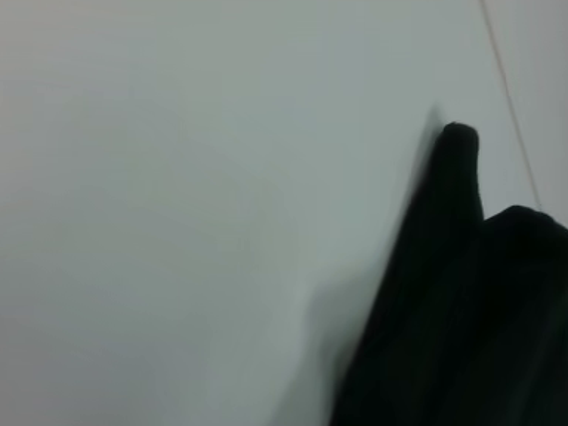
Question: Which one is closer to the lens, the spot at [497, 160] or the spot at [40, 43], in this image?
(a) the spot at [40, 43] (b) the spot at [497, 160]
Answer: (a)

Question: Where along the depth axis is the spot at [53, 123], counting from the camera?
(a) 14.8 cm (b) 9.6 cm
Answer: (a)

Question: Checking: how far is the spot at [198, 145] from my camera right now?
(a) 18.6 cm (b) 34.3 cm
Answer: (a)

